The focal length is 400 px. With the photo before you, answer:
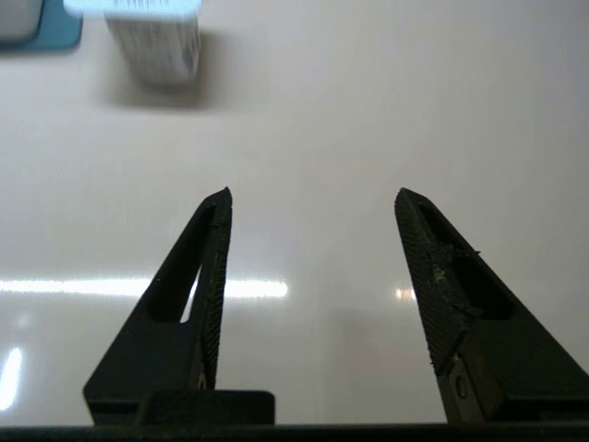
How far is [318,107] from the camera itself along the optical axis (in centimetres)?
24.7

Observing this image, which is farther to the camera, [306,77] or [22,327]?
[306,77]

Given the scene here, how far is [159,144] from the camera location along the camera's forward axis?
0.23 meters

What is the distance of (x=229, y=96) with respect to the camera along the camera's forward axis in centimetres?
24.5

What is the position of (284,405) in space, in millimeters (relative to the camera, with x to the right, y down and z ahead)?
(-4, 85, 182)

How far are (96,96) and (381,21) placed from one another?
7.69 inches

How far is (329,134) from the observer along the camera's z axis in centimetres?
24.0

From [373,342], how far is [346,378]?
2.2 cm

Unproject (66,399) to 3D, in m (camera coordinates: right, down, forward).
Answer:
(-0.102, 0.080, 0.175)

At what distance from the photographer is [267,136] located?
236mm

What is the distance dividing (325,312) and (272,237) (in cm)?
4.8

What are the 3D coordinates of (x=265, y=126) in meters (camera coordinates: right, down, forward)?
(-0.018, -0.056, 0.238)

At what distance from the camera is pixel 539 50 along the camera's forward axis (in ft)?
0.92

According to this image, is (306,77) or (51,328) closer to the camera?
(51,328)

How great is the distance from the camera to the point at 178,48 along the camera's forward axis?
8.63 inches

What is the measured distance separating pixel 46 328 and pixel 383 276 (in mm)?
167

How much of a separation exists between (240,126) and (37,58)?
137 millimetres

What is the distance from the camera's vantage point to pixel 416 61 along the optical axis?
0.27 metres

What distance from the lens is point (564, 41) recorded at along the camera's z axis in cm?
28.6

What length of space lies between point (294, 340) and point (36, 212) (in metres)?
0.15
